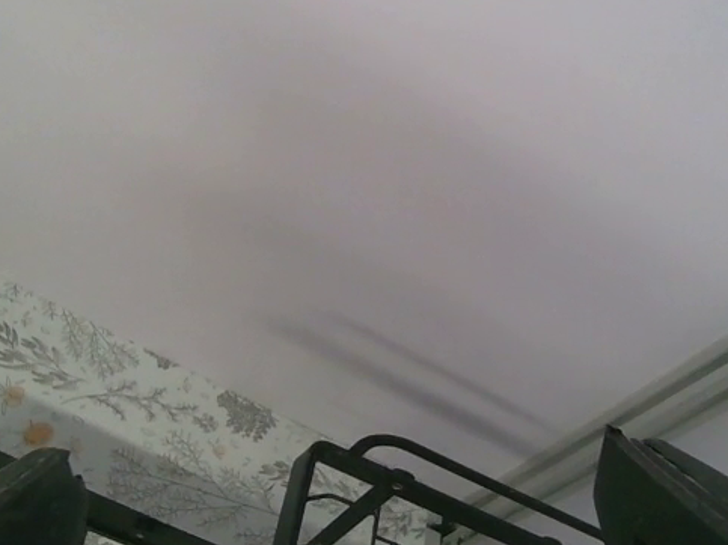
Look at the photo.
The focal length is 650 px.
How much further from the lens than the surface at <615, 151> is the surface at <214, 514>?
Options: 6 centimetres | 15 centimetres | 4 centimetres | 10 centimetres
-> 15 centimetres
What's the 3D distance the surface at <214, 514> to the surface at <712, 351>?
Options: 63 centimetres | 25 centimetres | 39 centimetres
-> 39 centimetres
What's the distance to the surface at <266, 401> from the camera position?
Options: 60 centimetres | 29 centimetres | 124 centimetres
-> 60 centimetres
depth of the surface at <535, 297>
Options: 15 centimetres | 27 centimetres | 9 centimetres | 46 centimetres
-> 46 centimetres
From where this photo was taken, how far away is the surface at <377, 3>?
Options: 34 centimetres | 103 centimetres | 49 centimetres | 71 centimetres
-> 34 centimetres
As seen in the photo, which lies farther from the camera: the surface at <270, 459> or the surface at <712, 351>?
Options: the surface at <270, 459> | the surface at <712, 351>
-> the surface at <270, 459>
Can you estimate how far the surface at <535, 297> is from the surface at <266, 401>?
Options: 13 centimetres | 40 centimetres | 27 centimetres | 19 centimetres
-> 27 centimetres
